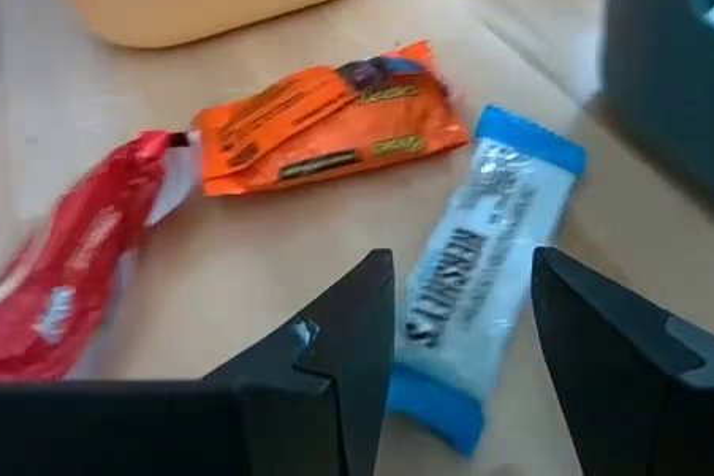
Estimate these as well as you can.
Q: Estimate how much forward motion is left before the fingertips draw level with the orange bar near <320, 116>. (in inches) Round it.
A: About 2 in along the axis.
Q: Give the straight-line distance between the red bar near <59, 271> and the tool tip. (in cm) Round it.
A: Around 9 cm to the red bar near <59, 271>.
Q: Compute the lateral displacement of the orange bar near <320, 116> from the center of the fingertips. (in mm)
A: It's 42 mm left.
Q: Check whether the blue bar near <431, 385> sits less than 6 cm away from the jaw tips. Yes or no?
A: Yes
